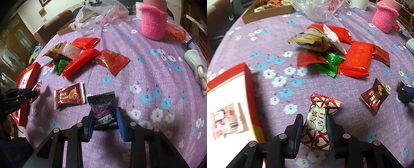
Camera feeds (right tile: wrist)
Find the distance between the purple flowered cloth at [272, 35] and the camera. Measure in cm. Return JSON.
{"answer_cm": 24.5}
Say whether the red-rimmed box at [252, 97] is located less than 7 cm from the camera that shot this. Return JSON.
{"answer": false}
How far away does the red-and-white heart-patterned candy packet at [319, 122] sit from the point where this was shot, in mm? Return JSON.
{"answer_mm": 109}
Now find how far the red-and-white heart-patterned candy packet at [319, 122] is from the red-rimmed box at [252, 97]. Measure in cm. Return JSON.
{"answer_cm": 11.3}
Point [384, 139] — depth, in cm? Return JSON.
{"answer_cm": 13.0}
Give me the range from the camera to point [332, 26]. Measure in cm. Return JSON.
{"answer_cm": 23.9}
